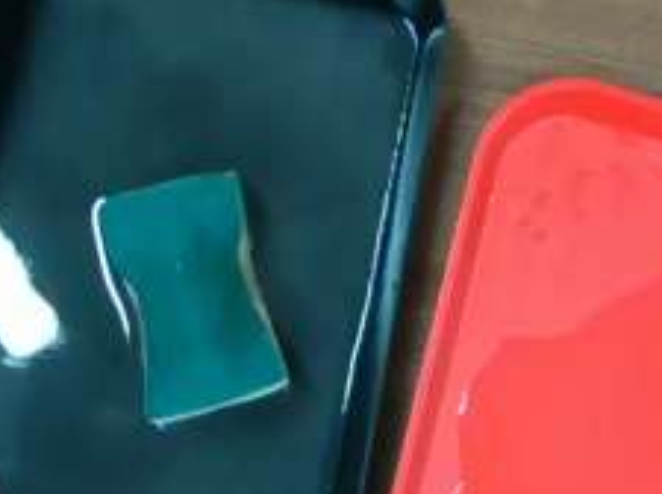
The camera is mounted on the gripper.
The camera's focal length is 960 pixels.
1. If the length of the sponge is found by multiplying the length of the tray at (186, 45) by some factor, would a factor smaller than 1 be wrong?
no
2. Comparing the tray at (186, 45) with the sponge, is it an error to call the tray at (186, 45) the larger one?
no
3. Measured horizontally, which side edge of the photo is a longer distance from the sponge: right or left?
right
